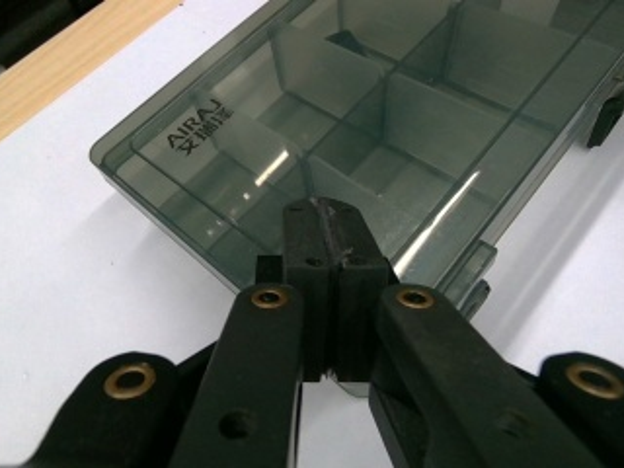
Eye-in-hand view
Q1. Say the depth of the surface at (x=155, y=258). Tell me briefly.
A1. Close to 18.3 cm.

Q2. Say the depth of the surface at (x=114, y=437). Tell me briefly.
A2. Close to 4.9 cm.

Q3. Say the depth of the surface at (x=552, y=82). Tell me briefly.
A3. Close to 14.7 cm.

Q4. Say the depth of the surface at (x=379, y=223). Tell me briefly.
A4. Close to 12.6 cm.

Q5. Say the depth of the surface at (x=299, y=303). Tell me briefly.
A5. Close to 7.3 cm.

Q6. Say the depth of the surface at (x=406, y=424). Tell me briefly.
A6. Close to 7.1 cm.

